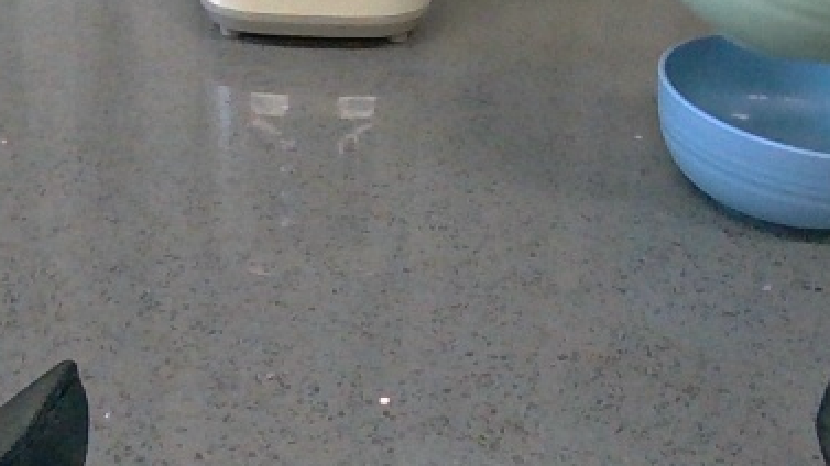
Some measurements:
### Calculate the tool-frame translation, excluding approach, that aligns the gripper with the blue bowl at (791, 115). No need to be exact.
Move 22 centimeters to the right and 12 centimeters down.

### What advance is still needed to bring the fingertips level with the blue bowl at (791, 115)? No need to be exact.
The blue bowl at (791, 115) is 35 centimeters ahead.

